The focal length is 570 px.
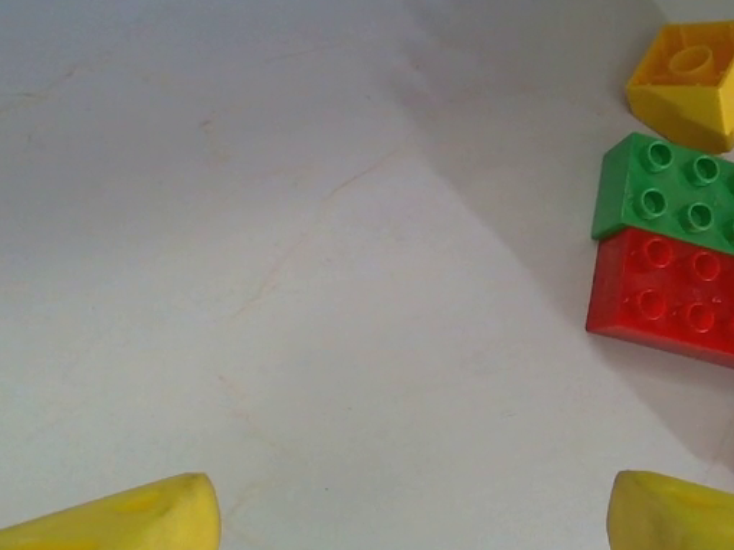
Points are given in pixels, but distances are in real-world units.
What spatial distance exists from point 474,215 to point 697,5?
0.127 meters

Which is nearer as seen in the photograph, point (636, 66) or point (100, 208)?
point (100, 208)

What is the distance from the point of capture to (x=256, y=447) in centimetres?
16.4

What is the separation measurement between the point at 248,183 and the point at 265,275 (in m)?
0.030

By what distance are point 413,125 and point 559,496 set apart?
5.00 inches

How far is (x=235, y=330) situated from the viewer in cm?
17.0

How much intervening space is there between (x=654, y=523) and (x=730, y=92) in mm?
156

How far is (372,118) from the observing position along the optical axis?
18.7cm

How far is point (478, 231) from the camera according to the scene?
18.4cm

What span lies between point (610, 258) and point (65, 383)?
167mm

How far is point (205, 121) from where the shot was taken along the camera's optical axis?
0.182 meters

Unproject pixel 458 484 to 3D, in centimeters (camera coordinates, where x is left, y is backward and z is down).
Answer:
(-2.8, -16.7, 6.3)

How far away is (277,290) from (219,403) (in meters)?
0.037

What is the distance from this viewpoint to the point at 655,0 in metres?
0.209

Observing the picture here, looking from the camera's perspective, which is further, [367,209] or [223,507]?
[367,209]

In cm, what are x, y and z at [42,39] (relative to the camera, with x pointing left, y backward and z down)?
(10.0, -18.2, -7.2)

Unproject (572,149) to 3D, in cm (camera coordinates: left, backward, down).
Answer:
(-7.1, -19.3, -4.4)

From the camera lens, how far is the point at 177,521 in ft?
0.267

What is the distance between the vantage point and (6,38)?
0.181 metres

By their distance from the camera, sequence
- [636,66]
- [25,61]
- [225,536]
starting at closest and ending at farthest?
[225,536] < [25,61] < [636,66]

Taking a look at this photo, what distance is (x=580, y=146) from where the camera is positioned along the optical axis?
0.194 m

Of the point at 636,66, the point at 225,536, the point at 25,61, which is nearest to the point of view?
the point at 225,536

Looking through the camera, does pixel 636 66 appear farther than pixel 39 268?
Yes
